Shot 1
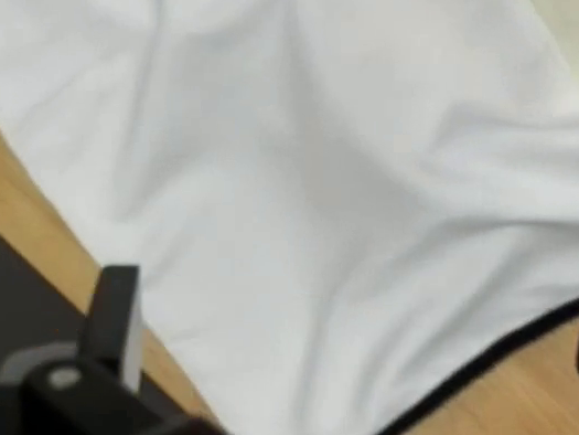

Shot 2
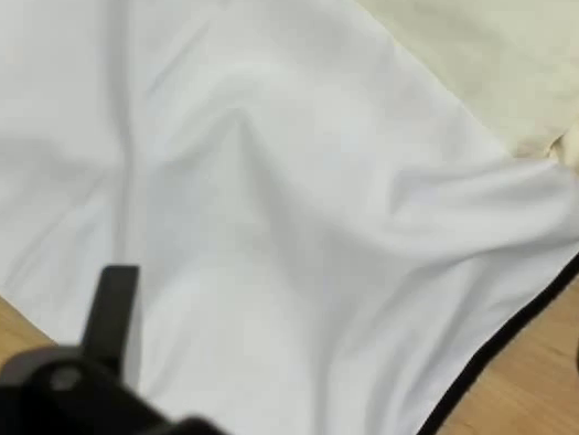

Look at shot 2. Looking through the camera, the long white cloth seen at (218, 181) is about 19.5in away.
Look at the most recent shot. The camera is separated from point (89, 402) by 4.2in.
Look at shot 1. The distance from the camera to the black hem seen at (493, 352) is 16.9in.
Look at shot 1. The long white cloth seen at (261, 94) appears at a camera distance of 17.1in.
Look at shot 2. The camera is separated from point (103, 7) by 18.9in.
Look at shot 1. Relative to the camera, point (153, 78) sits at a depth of 17.8in.
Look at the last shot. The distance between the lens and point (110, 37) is 19.0in.
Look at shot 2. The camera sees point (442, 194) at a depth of 18.7in.
